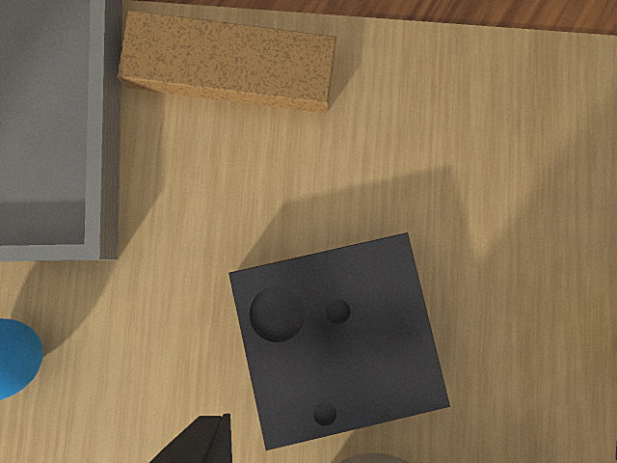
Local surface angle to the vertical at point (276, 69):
90°
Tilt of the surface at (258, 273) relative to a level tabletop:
0°
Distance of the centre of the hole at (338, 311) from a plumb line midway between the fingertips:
0.023 m
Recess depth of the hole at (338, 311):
0.014 m
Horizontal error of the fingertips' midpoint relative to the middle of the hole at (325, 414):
0.036 m
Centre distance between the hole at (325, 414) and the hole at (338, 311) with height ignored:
0.051 m
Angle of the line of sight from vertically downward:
5°
